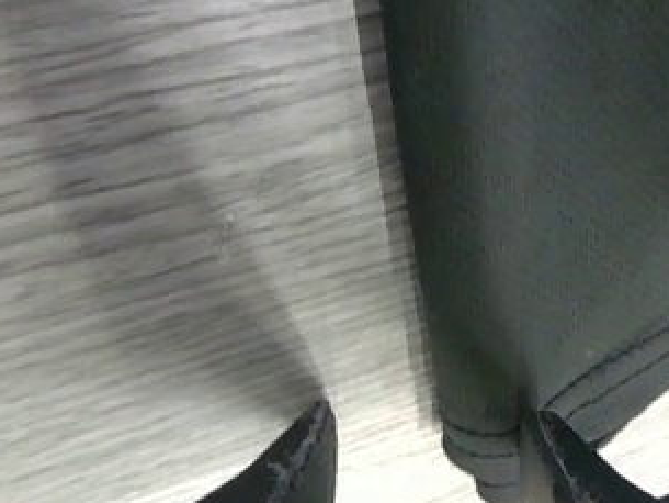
**I need to know which of the spot at pixel x=55, y=66 and the spot at pixel x=639, y=198 is farther from the camera.**
the spot at pixel x=639, y=198

**Find the depth of the spot at pixel x=562, y=330. Report lengths in mm.**
~151mm

**The spot at pixel x=180, y=291 — depth? Report lengths in mm.**
~126mm

**At what distance from the camera does the spot at pixel x=645, y=66 appear? Report lengths in mm.**
~127mm

**How far does the spot at pixel x=433, y=222 lie from the point of view of this shot? Report lengths in mm.**
~130mm

**What's the range from the camera to the spot at pixel x=485, y=264? Report lengths in mm.**
~135mm

